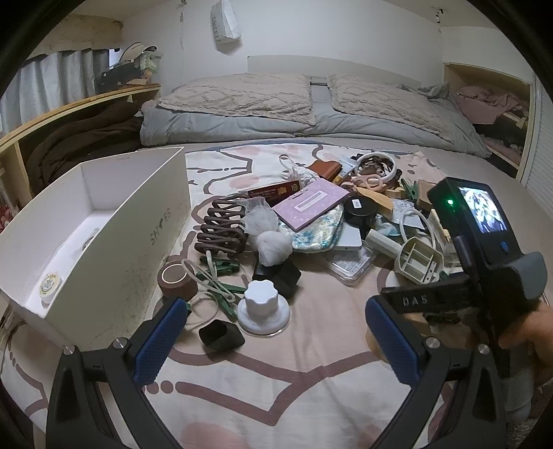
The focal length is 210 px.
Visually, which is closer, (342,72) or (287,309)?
(287,309)

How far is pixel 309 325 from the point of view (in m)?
0.188

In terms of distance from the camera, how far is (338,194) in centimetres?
27.9

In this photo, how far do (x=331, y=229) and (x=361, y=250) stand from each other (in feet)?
0.175

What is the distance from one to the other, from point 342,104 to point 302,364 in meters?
1.008

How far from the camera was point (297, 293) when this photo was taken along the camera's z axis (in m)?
0.219

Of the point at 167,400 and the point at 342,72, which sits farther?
the point at 342,72

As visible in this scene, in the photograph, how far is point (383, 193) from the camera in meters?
0.333

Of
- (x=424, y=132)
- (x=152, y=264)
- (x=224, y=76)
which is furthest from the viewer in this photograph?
(x=224, y=76)

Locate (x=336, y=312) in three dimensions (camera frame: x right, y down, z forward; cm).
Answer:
(6.2, 7.4, 19.7)

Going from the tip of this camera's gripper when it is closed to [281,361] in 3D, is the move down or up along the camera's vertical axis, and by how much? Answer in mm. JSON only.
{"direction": "down", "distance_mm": 71}

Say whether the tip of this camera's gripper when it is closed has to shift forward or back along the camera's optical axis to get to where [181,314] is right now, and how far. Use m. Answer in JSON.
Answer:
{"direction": "back", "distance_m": 0.027}

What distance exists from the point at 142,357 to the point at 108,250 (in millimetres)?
121

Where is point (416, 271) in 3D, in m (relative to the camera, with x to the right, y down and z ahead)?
(0.173, 0.041, 0.214)

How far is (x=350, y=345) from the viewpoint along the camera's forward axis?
0.165 metres

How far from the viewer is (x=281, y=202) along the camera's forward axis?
12.22 inches

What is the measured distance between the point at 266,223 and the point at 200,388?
0.184 m

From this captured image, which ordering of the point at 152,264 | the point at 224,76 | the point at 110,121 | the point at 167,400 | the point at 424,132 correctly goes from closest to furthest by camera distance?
1. the point at 167,400
2. the point at 152,264
3. the point at 110,121
4. the point at 424,132
5. the point at 224,76

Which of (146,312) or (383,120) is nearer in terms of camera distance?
(146,312)

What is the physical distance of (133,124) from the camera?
65.3 cm

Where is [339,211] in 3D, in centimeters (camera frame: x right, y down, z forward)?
(8.4, -3.4, 26.7)

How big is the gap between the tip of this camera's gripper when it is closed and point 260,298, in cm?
5.0

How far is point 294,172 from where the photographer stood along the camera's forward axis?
0.380 m

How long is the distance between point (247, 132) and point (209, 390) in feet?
2.754

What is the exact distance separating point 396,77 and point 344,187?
1.296 meters

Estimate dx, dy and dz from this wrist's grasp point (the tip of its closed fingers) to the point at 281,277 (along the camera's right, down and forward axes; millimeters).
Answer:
(7, 4, 76)

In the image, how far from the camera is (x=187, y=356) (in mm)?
160
